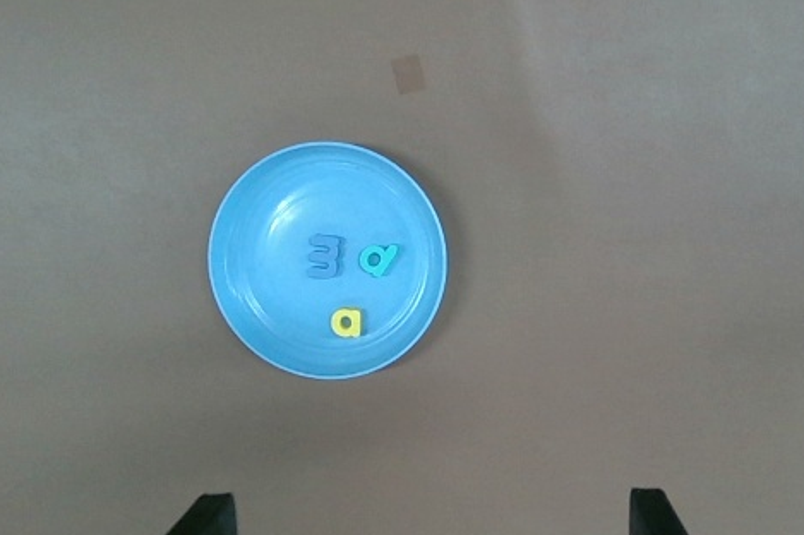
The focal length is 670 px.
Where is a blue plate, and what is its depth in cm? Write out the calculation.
Position in the image: (326, 237)
Edges: (210, 260), (446, 260)
Size in the image = 446 - 210 = 236 px
True size ≈ 19.6 cm
Distance from the camera = focal length × true size / size in the image = 670 × 19.6 / 236 = 55.6 cm
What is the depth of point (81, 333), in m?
0.580
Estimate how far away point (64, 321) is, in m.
0.579
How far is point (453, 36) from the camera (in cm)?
55.3
